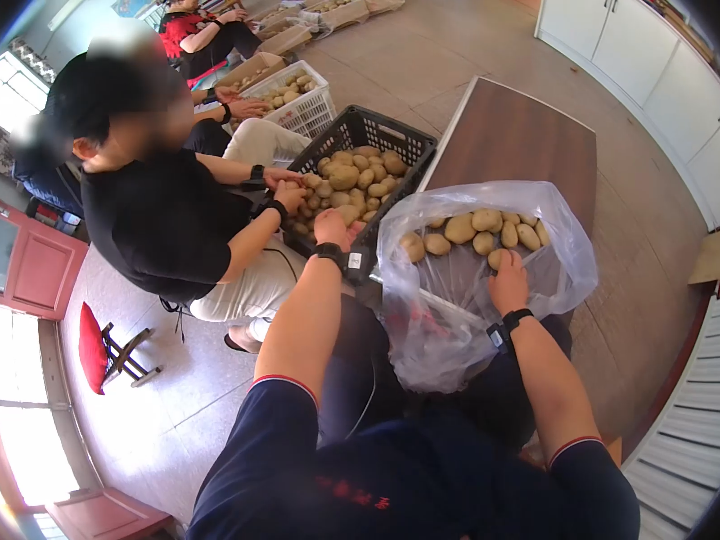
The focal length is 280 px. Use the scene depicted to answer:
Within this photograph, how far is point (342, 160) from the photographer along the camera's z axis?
906mm

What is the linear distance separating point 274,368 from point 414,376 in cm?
35.3

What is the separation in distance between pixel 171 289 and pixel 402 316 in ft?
1.782

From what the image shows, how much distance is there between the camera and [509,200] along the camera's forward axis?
0.497 metres

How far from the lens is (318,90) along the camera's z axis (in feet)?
3.269

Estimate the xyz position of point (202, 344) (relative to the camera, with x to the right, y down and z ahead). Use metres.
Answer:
(-0.714, 0.337, 1.078)

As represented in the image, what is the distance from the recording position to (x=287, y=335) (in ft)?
1.147

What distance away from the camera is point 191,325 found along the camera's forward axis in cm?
114.1

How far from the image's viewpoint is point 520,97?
837 mm

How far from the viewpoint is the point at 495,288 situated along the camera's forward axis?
0.555m

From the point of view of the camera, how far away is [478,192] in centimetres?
54.0

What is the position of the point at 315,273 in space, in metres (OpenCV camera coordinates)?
(-0.072, 0.006, 0.445)

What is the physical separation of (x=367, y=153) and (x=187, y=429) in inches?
56.61

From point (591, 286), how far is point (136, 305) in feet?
6.513

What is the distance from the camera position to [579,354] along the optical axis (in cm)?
84.6

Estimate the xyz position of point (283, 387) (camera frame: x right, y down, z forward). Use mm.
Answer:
(-88, 134, 289)

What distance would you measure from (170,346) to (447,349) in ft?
4.245

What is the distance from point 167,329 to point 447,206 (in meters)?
1.369
